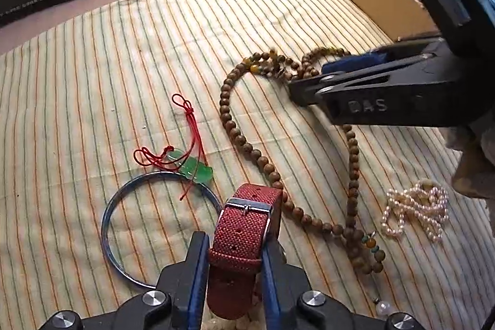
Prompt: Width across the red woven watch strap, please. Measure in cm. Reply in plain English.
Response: Looks like 1.9 cm.

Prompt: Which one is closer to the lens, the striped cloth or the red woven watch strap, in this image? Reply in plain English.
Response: The red woven watch strap, by the look of it.

